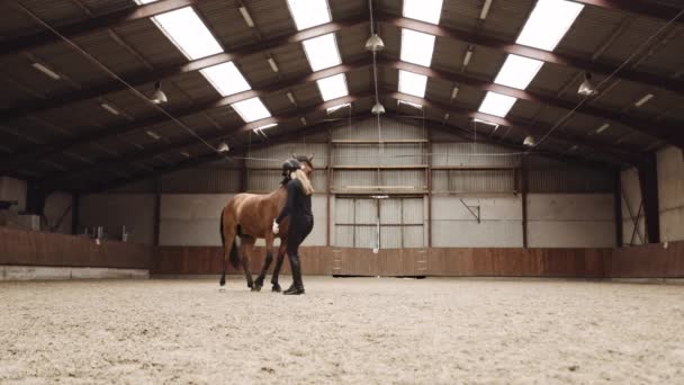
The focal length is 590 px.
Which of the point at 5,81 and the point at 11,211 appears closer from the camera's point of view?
the point at 5,81

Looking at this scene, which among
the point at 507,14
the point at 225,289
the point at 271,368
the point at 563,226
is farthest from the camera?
the point at 563,226

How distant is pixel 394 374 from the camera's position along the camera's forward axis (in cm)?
232

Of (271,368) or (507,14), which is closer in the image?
(271,368)

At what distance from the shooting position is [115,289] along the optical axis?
1139cm

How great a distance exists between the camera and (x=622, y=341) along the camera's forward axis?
3.27 meters

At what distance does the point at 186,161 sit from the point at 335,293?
21.9 meters

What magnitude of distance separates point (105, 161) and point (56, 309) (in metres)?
22.1

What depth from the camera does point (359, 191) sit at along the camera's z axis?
28953 millimetres

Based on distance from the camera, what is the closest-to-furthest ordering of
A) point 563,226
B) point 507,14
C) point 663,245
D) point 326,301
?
point 326,301 → point 507,14 → point 663,245 → point 563,226

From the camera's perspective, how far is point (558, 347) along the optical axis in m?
3.03

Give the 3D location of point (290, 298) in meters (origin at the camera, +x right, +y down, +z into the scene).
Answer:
(-0.63, 1.31, 7.27)

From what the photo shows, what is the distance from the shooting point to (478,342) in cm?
322

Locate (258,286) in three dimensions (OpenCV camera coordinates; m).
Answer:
(-1.34, 1.50, 9.42)

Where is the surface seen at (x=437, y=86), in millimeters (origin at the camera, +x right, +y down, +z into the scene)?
(3920, -4384, 24328)

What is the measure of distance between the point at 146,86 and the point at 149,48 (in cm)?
280

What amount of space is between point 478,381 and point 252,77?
20.0m

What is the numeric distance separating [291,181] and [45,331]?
4.68 metres

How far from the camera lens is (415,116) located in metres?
29.4

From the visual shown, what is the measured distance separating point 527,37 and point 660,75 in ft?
13.1

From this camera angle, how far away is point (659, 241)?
76.7ft

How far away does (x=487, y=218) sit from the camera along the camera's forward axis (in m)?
28.7

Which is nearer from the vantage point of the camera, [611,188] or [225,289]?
[225,289]
